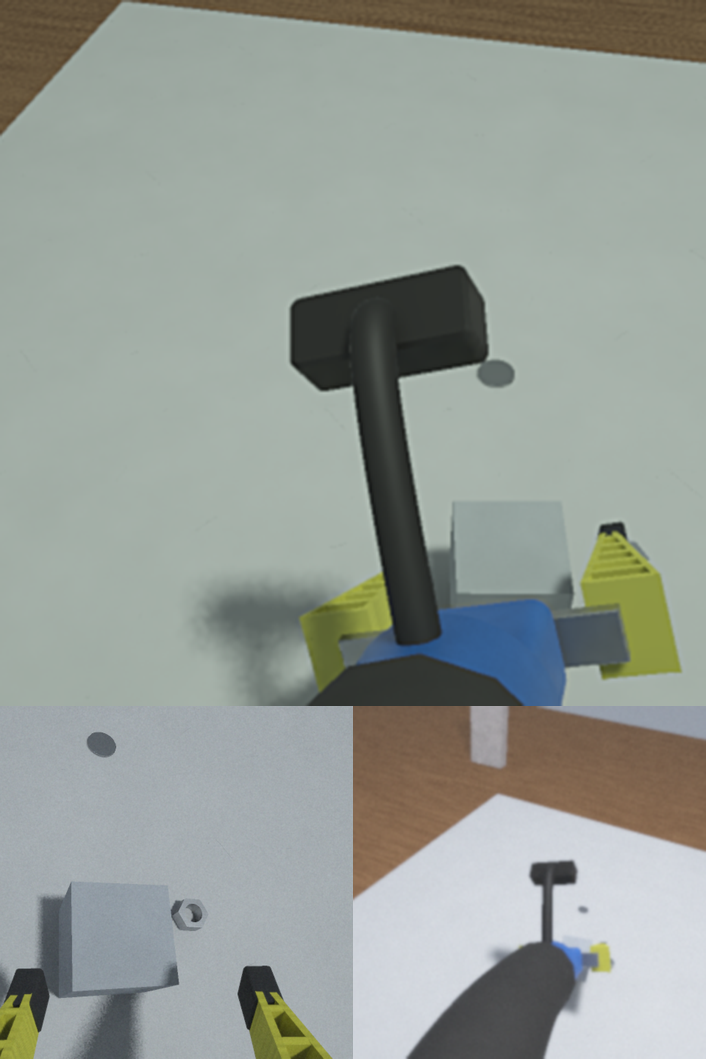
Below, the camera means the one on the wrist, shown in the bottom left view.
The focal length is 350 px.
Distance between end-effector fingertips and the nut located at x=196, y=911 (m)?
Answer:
0.112
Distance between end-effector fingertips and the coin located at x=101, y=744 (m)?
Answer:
0.196
